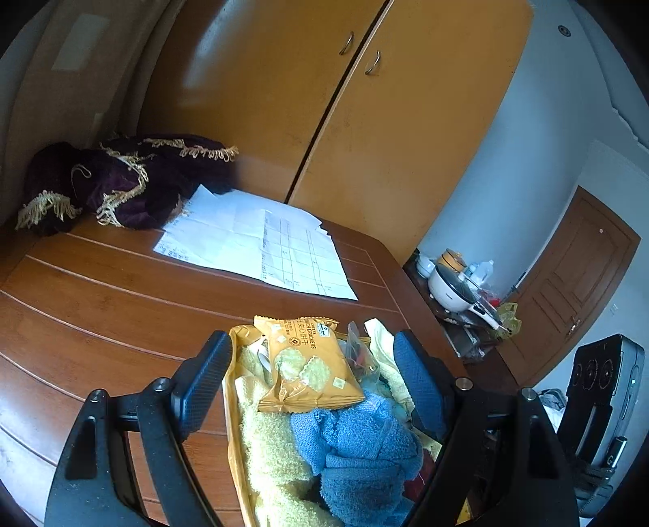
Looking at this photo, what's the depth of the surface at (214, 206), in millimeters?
413 mm
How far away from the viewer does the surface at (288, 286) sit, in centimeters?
32.9 cm
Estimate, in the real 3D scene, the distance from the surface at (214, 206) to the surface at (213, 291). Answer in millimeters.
210 mm
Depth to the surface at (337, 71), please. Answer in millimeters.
404 mm
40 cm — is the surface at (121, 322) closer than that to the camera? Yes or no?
yes
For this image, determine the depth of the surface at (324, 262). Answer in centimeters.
42.4 cm
